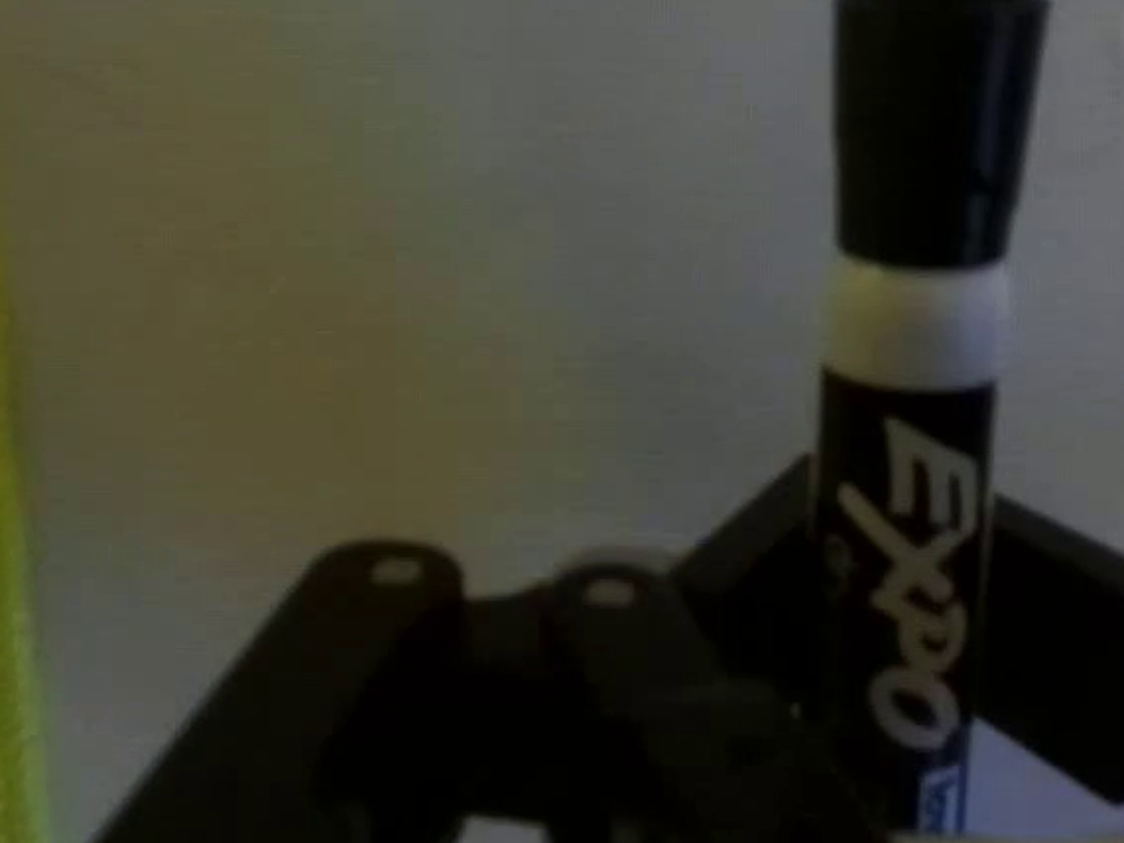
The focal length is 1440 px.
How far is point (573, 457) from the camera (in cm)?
18.6
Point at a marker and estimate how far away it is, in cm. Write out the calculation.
Position in the image: (920, 329)
Edge pixels: (823, 370), (995, 388)
Size in the image = sqrt((995 - 823)^2 + (388 - 370)^2) = 173 px
Real size: about 1.5 cm
Depth = focal length * real size / size in the image = 1440 * 1.5 / 173 = 12.5 cm
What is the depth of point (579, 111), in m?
0.18
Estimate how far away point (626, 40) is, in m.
0.18
